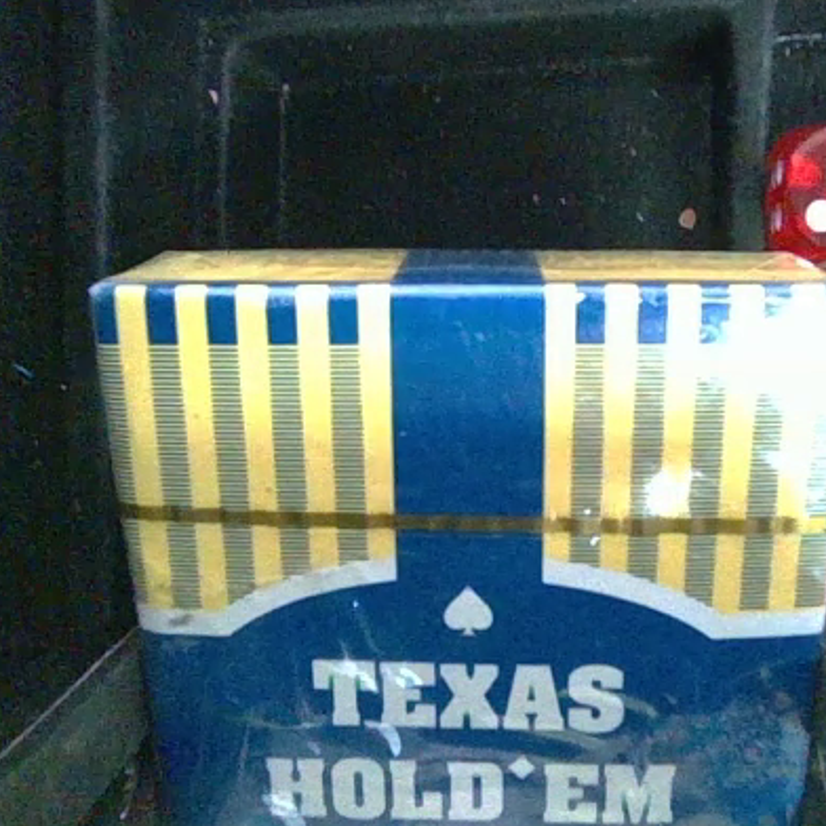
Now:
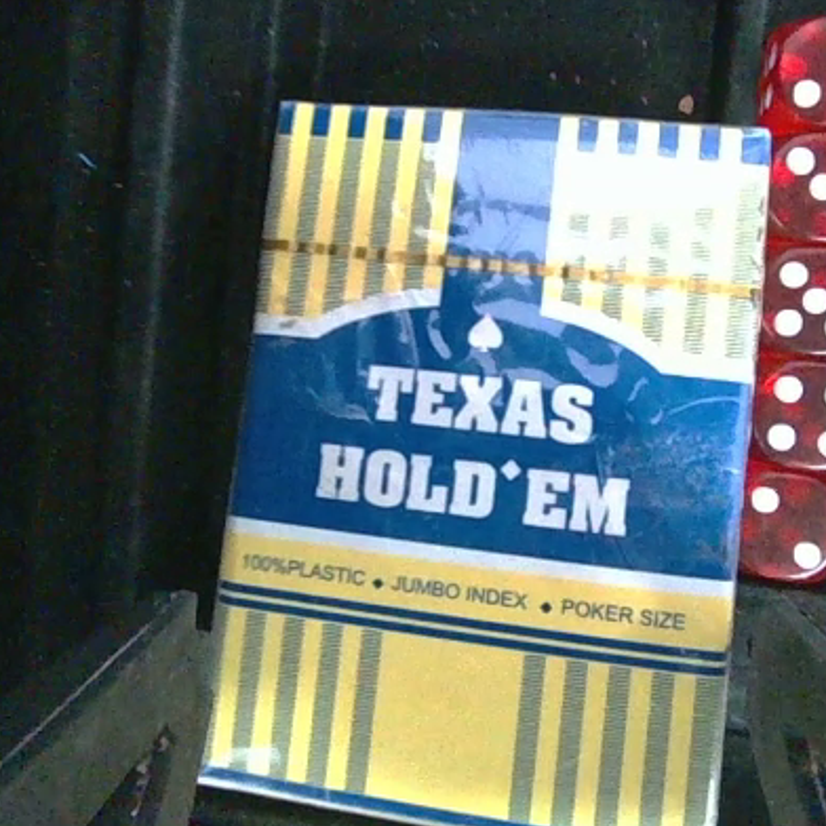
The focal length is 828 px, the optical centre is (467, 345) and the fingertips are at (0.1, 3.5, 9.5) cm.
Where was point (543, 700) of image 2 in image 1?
out of view
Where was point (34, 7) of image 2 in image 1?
out of view
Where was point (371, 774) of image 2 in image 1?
out of view
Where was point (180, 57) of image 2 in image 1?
[109, 247]
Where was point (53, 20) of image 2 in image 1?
out of view
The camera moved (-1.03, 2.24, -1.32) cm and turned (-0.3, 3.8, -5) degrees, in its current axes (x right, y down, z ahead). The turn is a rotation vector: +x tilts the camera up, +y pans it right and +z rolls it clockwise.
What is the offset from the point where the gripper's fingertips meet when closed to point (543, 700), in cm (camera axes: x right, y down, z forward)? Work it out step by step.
Same point in image 1: out of view, so can't triangulate
Estimated depth ~ 10.1 cm
Right of the camera = (x - centre x) * depth / focal length = (543 - 467) * 10.1 / 828 = 0.9 cm
Down from the camera = (y - centre y) * depth / focal length = (700 - 345) * 10.1 / 828 = 4.3 cm
From the fingertips = (right, down, depth) - fingertips = (0.9, 4.3, 10.1) - (0.1, 3.5, 9.5) = (0.8, 0.8, 0.6) cm
Is that point where the fingertips would close? maybe
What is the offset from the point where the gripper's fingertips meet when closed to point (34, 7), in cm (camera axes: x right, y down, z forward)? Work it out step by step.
Same point in image 1: out of view, so can't triangulate
Estimated depth ~ 10.8 cm
Right of the camera = (x - centre x) * depth / focal length = (34 - 467) * 10.8 / 828 = -5.6 cm
Down from the camera = (y - centre y) * depth / focal length = (7 - 345) * 10.8 / 828 = -4.4 cm
From the fingertips = (right, down, depth) - fingertips = (-5.6, -4.4, 10.8) - (0.1, 3.5, 9.5) = (-5.7, -7.9, 1.3) cm
Is that point where the fingertips would close? no
